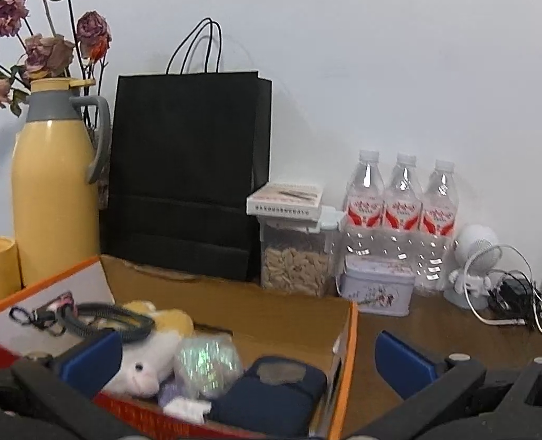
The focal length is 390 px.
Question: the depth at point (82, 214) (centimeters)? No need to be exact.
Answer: 52 cm

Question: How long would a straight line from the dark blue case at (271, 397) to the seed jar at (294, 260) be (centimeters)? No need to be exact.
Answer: 29 cm

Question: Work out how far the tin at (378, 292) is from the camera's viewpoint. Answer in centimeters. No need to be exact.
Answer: 54 cm

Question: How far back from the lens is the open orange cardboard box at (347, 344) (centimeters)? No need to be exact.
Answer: 33 cm

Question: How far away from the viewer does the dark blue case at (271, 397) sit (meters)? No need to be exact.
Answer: 0.28 m

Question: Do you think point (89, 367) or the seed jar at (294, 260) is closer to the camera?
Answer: point (89, 367)

